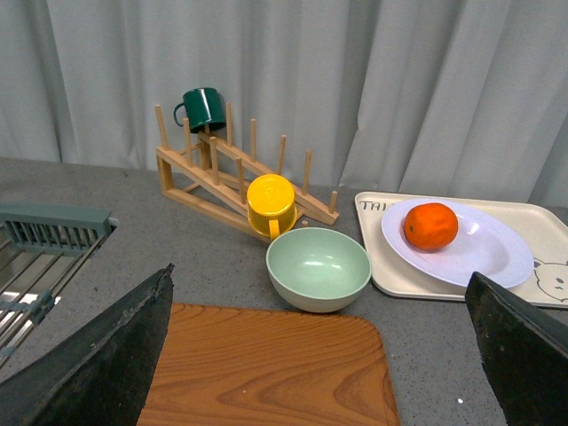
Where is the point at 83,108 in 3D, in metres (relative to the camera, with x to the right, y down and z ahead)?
(-0.398, -0.219, 0.701)

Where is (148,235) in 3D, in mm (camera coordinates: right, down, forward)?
(-224, 29, 587)

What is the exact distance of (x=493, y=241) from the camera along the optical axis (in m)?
0.603

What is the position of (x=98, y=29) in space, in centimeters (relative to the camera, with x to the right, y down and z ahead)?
(-32.9, -33.4, 62.1)

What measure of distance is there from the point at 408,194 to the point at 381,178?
6.6cm

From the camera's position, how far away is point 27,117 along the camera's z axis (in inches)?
28.75

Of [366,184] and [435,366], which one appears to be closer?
[435,366]

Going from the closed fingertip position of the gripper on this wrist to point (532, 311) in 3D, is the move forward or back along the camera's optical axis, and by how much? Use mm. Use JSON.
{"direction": "back", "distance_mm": 22}

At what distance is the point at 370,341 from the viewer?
1.375 ft

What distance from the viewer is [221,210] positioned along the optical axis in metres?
0.626

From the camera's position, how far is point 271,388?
1.191 ft

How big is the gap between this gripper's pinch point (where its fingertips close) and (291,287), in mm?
390

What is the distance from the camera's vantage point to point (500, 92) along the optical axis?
0.623 m

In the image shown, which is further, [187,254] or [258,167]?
[258,167]

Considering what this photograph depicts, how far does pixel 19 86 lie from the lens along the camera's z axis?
692 millimetres

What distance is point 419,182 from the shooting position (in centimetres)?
72.0

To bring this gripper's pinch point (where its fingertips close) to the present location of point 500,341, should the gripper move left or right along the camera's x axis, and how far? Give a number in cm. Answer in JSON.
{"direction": "right", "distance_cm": 4.2}

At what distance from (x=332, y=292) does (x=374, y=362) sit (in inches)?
4.45

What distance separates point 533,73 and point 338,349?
1.882 ft

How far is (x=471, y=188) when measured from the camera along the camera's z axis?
0.728 metres

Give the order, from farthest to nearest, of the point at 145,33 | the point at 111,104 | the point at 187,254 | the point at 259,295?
the point at 111,104 → the point at 145,33 → the point at 187,254 → the point at 259,295

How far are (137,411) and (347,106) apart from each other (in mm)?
660

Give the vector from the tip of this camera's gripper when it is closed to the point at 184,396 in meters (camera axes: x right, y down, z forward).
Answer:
(-0.110, 0.159, 0.250)

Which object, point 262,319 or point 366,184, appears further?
point 366,184

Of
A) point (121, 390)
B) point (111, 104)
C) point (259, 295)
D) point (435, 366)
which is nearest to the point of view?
point (121, 390)

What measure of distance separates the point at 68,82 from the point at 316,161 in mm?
498

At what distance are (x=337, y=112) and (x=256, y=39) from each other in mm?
193
